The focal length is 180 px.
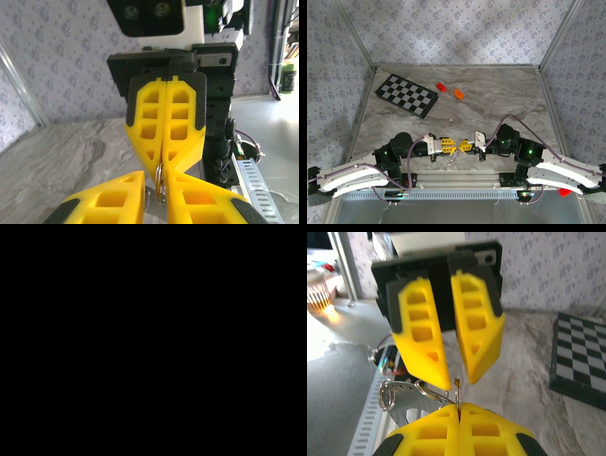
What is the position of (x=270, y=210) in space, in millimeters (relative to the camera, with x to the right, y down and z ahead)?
(219, 181, 334)

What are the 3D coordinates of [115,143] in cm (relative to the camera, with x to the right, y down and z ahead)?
(-12.1, 10.3, 60.6)

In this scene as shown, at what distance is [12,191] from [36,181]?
0.206ft

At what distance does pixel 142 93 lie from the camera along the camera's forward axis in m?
0.125

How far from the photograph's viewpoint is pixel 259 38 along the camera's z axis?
0.608m

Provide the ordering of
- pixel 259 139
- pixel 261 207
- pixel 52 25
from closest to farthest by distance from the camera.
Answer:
pixel 261 207 < pixel 259 139 < pixel 52 25

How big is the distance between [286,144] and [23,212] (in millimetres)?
670

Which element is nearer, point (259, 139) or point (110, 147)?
point (259, 139)

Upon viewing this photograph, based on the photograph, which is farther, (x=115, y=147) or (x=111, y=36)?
(x=111, y=36)

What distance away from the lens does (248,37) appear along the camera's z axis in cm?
61.2

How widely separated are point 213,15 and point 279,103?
541 mm

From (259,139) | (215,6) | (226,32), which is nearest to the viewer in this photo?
(215,6)

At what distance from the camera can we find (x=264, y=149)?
0.461 meters

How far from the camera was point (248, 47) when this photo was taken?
2.059ft

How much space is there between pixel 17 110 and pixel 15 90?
8.9 cm

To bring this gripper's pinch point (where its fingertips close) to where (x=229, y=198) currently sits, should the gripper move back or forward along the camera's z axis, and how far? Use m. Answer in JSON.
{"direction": "back", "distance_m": 0.030}

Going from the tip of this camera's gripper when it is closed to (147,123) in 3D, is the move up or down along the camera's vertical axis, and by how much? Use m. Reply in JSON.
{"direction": "up", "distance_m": 0.028}

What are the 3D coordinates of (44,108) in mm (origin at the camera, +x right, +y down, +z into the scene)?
(-520, -16, 878)

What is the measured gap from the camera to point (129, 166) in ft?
1.650

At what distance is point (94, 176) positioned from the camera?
0.495 m

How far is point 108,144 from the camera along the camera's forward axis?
605 mm

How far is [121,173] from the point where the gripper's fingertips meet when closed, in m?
0.421

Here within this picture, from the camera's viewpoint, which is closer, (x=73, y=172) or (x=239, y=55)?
(x=73, y=172)

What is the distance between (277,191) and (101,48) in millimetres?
687

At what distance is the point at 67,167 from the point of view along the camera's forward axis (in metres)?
0.547

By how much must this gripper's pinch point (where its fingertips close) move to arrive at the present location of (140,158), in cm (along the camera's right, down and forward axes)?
(-0.9, -0.7, 1.9)

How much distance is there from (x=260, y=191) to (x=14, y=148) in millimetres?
823
